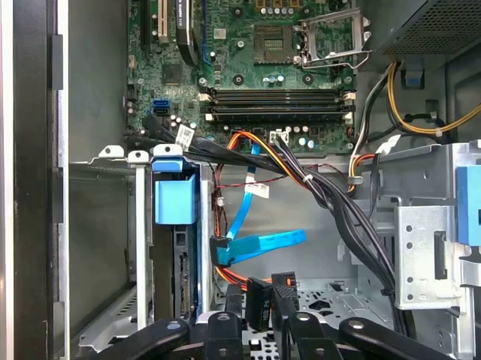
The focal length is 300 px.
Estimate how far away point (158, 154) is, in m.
0.176
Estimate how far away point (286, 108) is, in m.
0.315
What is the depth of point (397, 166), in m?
0.233
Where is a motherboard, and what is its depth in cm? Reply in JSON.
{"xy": [218, 70], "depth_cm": 32.0}
